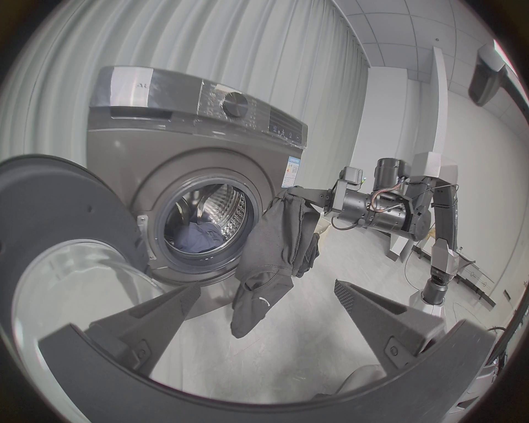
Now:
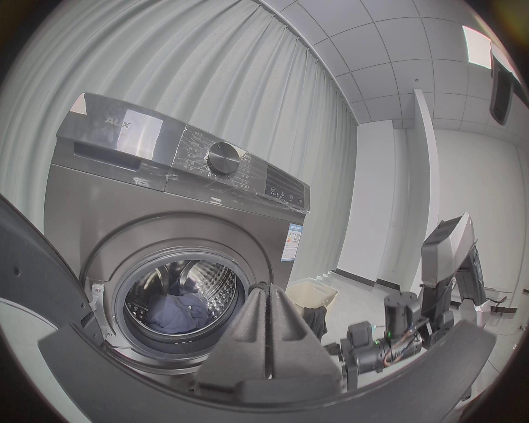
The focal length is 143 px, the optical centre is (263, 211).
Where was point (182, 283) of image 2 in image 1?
[199, 215]
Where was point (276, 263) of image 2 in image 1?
[278, 189]
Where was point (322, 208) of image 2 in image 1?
[324, 148]
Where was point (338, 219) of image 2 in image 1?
[339, 161]
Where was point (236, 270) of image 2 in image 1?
[247, 192]
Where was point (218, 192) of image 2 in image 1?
[232, 131]
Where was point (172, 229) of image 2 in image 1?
[199, 162]
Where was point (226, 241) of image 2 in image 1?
[239, 169]
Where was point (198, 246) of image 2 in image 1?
[219, 173]
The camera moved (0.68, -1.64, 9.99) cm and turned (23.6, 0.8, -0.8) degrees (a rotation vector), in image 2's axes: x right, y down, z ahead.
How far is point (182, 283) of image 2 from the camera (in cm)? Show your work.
Match in image 1: (199, 215)
Lens distortion: too large to triangulate
Depth by eye ≈ 48.7 cm
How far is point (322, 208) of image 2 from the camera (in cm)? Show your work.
Match in image 1: (324, 148)
Lens distortion: too large to triangulate
Depth by eye ≈ 158.4 cm
